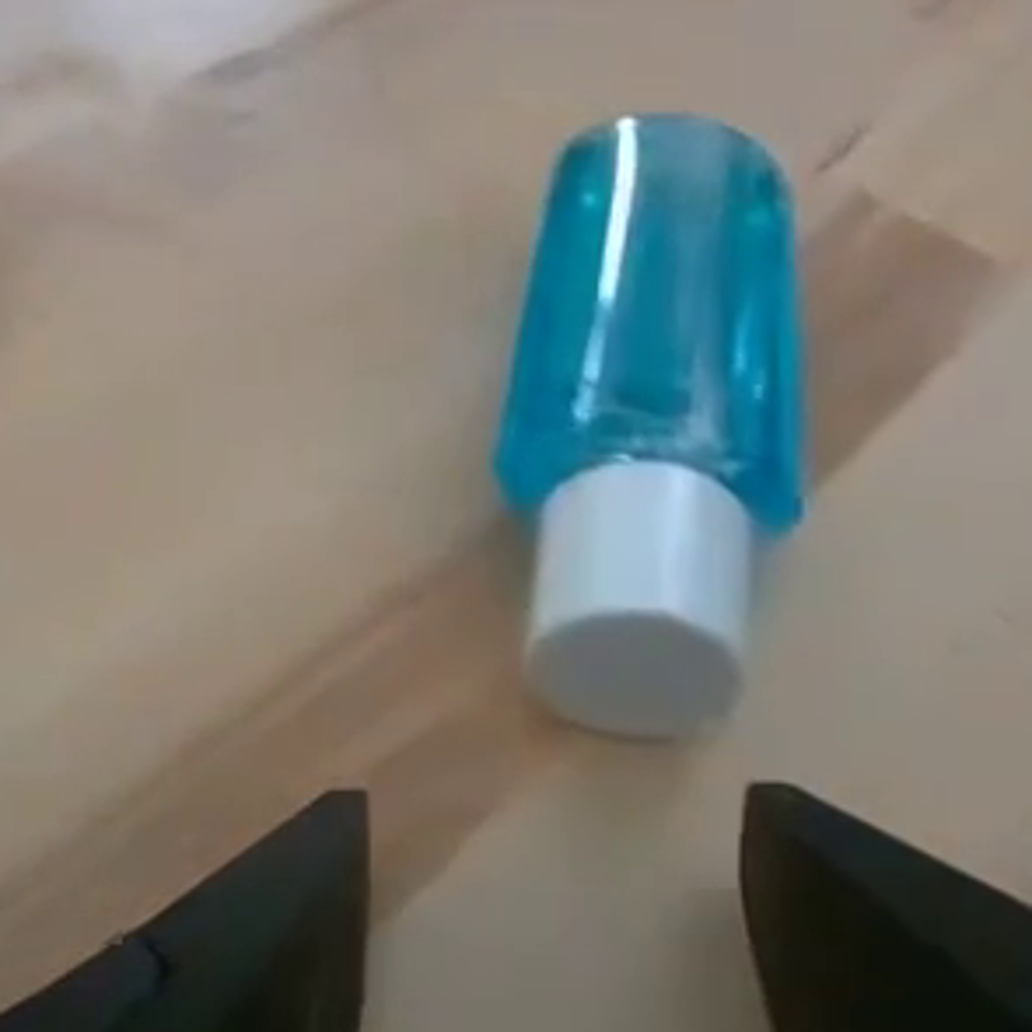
- is the white cap thinner than 4.6 cm across
Write 1 for yes and 0 for no.
- 1
- the small blue bottle, width
Roughly is fine.
- 3 cm
